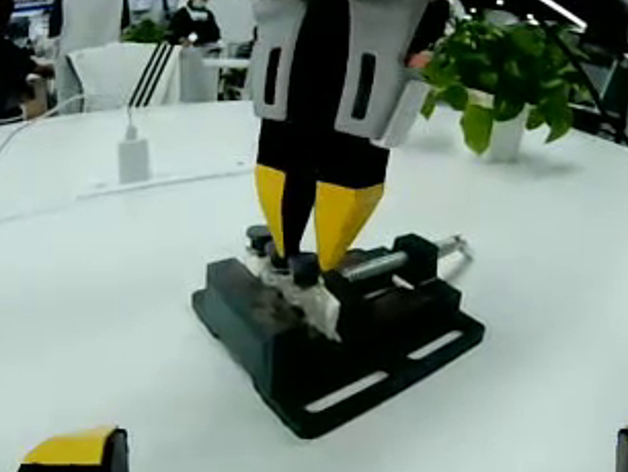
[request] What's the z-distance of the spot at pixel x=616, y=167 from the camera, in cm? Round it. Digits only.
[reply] 98
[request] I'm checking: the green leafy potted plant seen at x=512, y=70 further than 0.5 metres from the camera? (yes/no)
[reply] yes
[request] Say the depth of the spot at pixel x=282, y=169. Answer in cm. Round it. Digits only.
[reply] 20
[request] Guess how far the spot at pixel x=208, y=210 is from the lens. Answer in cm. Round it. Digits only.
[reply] 43
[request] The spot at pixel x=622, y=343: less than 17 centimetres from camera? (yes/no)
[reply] no
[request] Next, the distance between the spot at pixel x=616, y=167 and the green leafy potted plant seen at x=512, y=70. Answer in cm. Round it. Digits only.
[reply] 59
